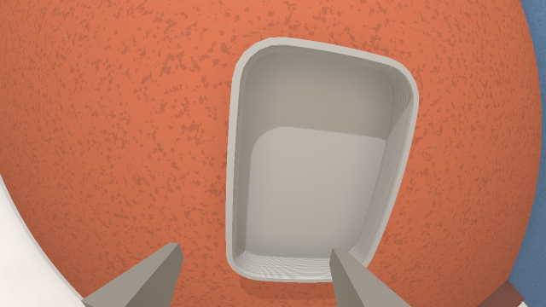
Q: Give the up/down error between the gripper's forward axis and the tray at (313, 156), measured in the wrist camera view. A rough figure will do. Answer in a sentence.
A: Seen from the wrist camera, the tray at (313, 156) sits off the gripper axis vertically, at 3 cm up.
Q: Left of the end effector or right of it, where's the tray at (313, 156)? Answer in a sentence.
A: From the hand's current position, the tray at (313, 156) is to the right.
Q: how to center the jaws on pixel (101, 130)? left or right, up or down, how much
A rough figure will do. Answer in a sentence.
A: In its own frame, the gripper should go toward pixel (101, 130) by 20 cm to the left and 6 cm up.
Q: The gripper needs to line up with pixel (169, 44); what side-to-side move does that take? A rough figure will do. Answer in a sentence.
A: The side offset from the fingertips to pixel (169, 44) works out to 9 cm to the left.
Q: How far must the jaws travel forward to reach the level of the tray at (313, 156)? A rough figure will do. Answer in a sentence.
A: Along the tool axis, the tray at (313, 156) sits beyond the tool tip by 11 cm.
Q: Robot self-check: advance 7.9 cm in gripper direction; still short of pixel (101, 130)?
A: Yep.
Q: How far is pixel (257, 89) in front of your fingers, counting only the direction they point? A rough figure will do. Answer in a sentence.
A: The approach depth from the fingertips to pixel (257, 89) is about 11 cm.
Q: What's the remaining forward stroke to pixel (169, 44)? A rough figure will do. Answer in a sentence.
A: Only counting the approach direction, pixel (169, 44) is forward of the fingertip plane by 11 cm.
